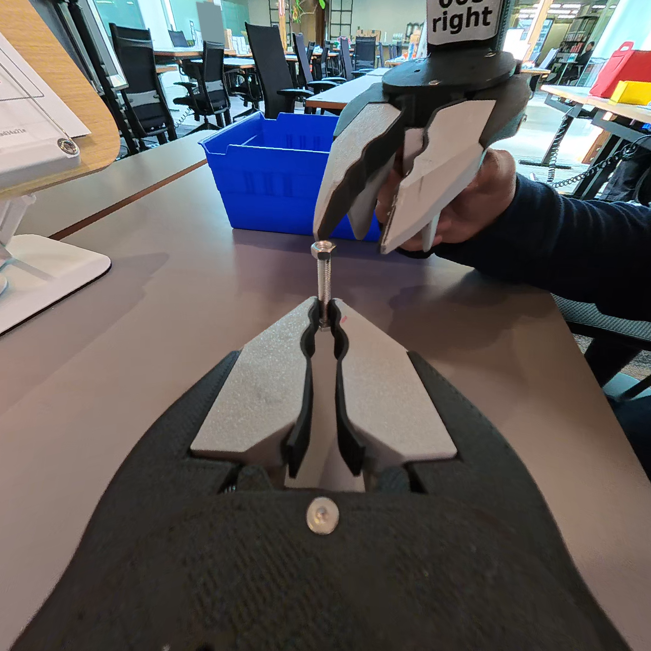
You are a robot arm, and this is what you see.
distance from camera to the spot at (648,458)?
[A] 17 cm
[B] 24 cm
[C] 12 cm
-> [B] 24 cm
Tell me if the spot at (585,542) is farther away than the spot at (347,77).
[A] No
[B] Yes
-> [A] No
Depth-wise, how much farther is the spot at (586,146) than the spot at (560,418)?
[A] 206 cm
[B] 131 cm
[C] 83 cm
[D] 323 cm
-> [D] 323 cm
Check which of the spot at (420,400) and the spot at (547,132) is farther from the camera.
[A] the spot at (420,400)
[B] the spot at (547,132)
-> [B] the spot at (547,132)
